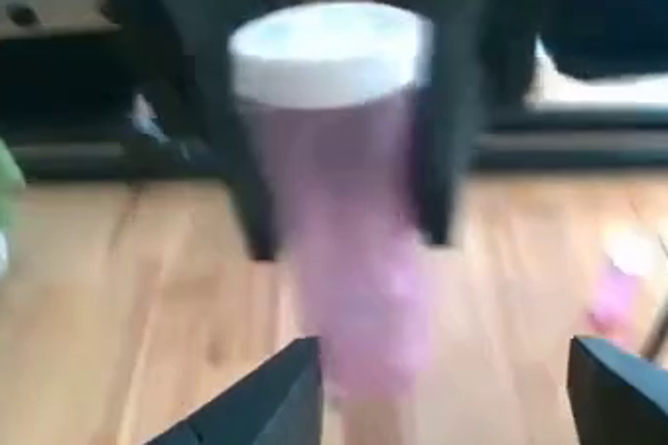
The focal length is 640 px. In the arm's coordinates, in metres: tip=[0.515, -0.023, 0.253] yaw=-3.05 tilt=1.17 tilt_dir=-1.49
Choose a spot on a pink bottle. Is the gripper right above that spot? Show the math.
Pink bottle: pixel (326, 56)
Where the gripper would land: below the image
Error right in the image ≈ -0.021 m
Error up in the image ≈ 0.012 m
Image right, in the arm's axes = (cos(yaw), sin(yaw)) = (cos(-3.05), sin(-3.05)) = (-0.996, -0.091)
Image up, in the arm's axes = (-sin(yaw), cos(yaw)) = (0.091, -0.996)
Move = error right × image right + error up × image up = -0.021 × (-0.996, -0.091) + 0.012 × (0.091, -0.996) = (0.022, -0.010) m
New position = tip + move = (0.515, -0.023) + (0.022, -0.010) = (0.537, -0.033) m
Distance to move = √(0.022² + (-0.010)²) = 0.024 m
Lined up (within 0.02 m)? 0.024 ≥ 0.02, so no
